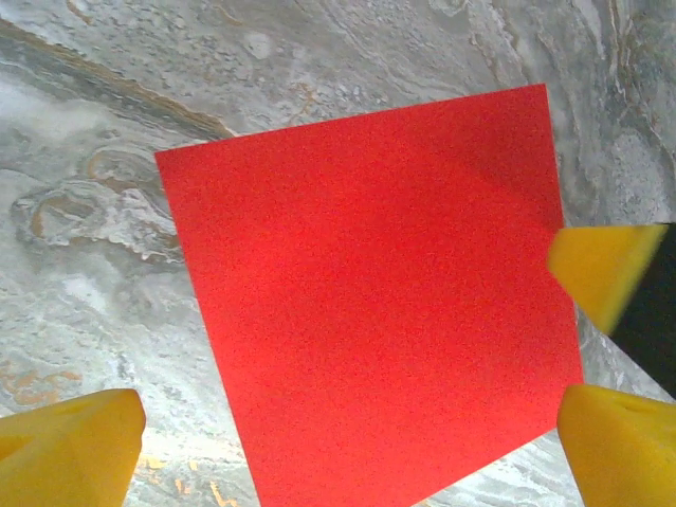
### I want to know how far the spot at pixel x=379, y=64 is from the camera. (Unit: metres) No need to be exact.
Its depth is about 0.18 metres.

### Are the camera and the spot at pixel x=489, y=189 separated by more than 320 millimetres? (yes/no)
no

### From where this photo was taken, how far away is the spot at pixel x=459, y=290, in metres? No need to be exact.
0.21 metres from the camera.

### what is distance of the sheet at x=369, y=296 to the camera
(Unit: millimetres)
I'd estimate 190 millimetres.

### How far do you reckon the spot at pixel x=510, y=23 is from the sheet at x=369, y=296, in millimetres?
That's roughly 154 millimetres.

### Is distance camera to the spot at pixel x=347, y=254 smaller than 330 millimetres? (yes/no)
yes

